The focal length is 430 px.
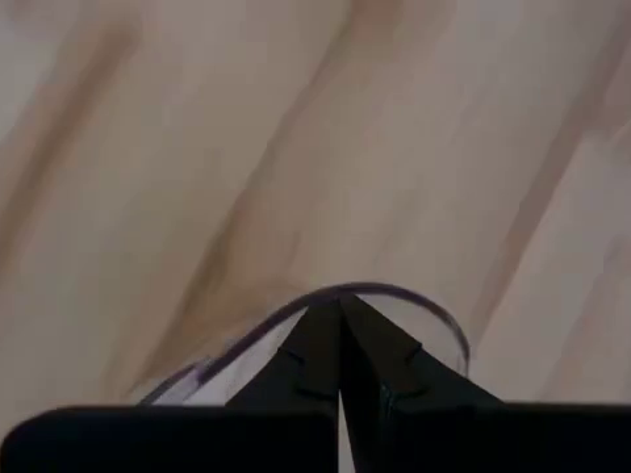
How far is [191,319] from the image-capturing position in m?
0.19

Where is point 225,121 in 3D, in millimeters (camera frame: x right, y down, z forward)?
(-41, -52, 189)

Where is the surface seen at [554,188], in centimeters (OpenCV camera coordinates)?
(12.7, -2.6, 23.3)

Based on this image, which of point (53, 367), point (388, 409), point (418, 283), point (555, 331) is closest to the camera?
point (388, 409)

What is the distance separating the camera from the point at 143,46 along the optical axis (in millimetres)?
180

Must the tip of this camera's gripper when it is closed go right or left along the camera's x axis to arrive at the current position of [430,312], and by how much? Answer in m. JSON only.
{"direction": "right", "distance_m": 0.054}

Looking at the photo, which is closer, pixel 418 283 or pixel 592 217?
pixel 418 283

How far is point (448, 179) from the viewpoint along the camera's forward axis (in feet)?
0.71

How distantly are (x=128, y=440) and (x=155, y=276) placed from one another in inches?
6.22

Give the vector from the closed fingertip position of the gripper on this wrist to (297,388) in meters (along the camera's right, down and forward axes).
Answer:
(-0.006, 0.002, -0.049)

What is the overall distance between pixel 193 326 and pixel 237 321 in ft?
0.06

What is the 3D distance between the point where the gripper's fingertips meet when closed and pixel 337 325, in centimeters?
2.4

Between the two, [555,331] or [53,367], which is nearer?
[53,367]

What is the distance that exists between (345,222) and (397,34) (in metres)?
0.10

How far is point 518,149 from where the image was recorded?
227mm

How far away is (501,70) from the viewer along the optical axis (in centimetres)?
22.4

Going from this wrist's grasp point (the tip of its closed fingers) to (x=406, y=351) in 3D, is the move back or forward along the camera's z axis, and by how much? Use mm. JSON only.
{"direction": "back", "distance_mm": 36}

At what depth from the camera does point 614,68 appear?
0.24 metres

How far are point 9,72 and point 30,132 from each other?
0.99 inches

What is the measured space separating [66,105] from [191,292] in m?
0.10

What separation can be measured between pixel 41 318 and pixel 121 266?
0.128 ft

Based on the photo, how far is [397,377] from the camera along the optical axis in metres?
0.07

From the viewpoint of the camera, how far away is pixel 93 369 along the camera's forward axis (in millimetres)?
177

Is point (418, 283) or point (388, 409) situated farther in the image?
point (418, 283)

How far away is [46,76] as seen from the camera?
0.17 metres

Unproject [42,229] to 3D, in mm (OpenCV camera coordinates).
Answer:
(-114, -3, 171)

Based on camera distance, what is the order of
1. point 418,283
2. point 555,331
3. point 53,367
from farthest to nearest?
point 555,331 > point 418,283 > point 53,367
